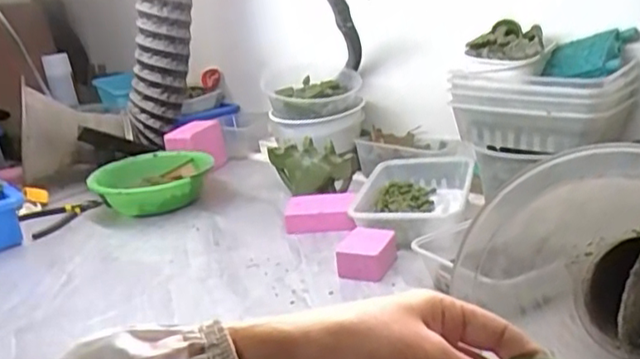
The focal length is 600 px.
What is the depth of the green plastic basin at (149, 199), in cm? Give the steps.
Opposite edges: (86, 186), (213, 166)
Real size ≈ 21.8 cm
Apparent size = √((213 - 86)² + (186 - 166)²) = 129 px
Depth = focal length × real size / apparent size = 600 × 21.8 / 129 = 101.4 cm
